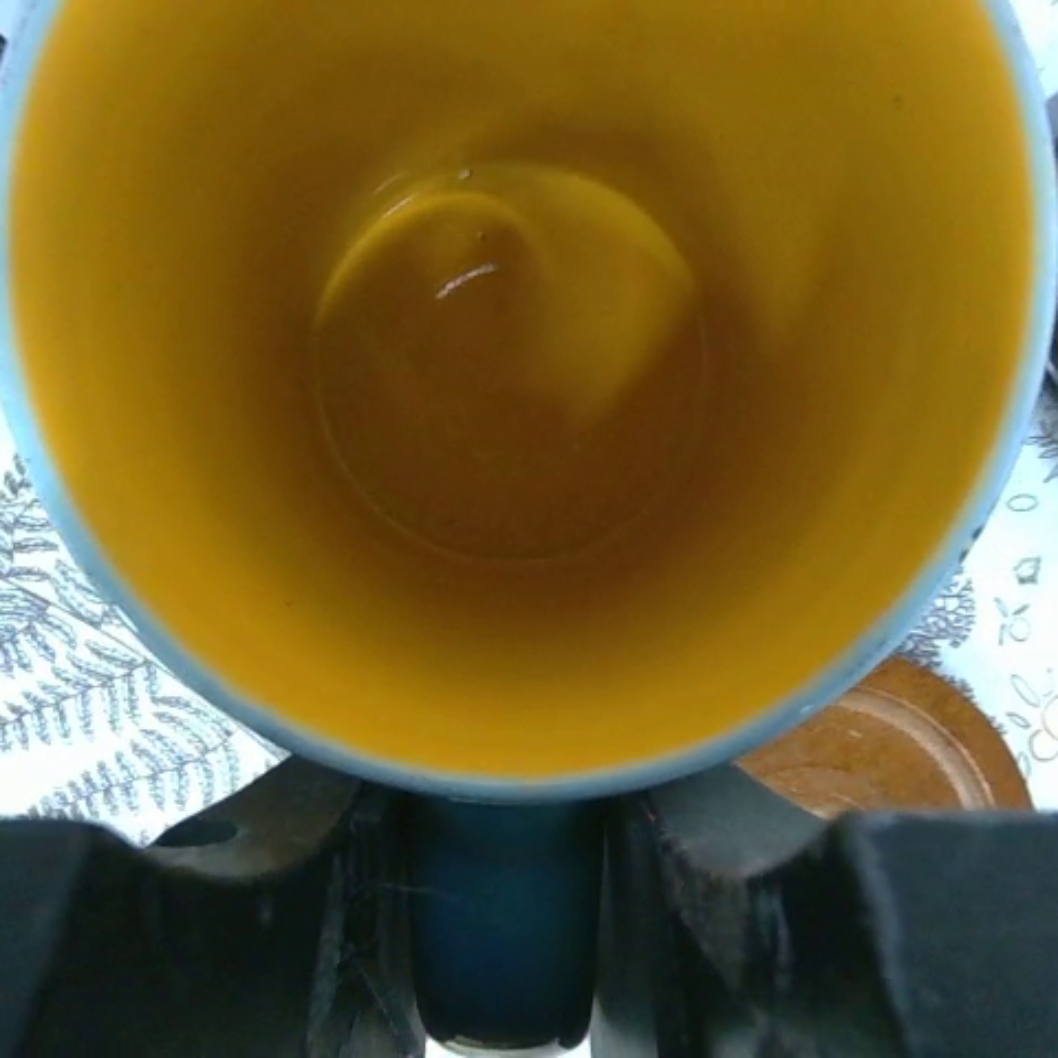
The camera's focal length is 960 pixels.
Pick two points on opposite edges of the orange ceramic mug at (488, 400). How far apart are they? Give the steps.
Real size ≈ 8.0 cm
Edge pixels: (5, 400), (1032, 400)
Size in the image = 1032 - 5 = 1027 px
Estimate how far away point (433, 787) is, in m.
0.07
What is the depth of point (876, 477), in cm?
8.7
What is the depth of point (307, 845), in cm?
6.9
